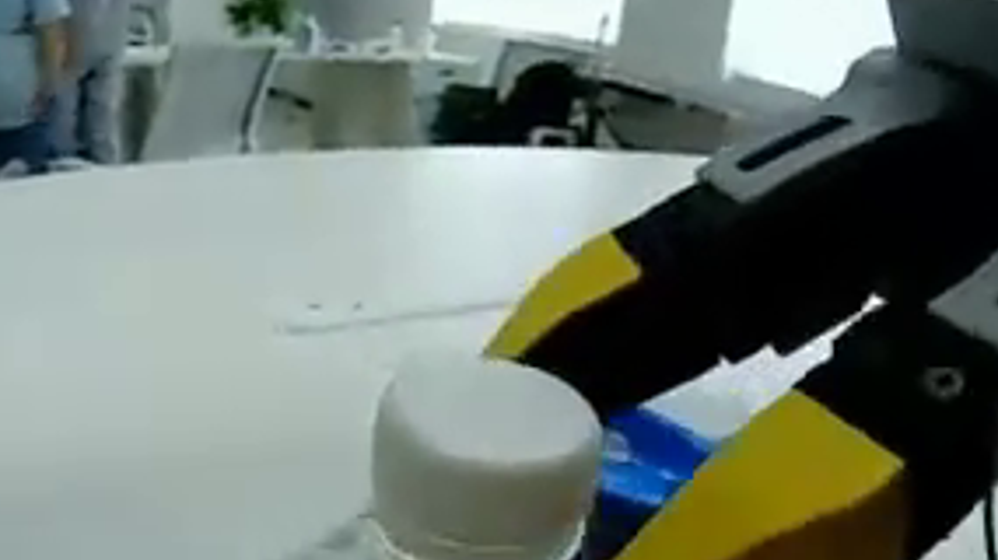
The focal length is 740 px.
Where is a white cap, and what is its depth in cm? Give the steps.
Position in the image: (484, 446)
Edges: (371, 451), (596, 483)
Apparent size = sqrt((596 - 371)**2 + (483 - 451)**2) = 227 px
Real size ~ 3.1 cm
Depth = focal length * real size / apparent size = 740 * 3.1 / 227 = 10.1 cm
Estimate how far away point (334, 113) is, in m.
3.973
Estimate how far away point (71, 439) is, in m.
0.387
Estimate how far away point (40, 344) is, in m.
0.478
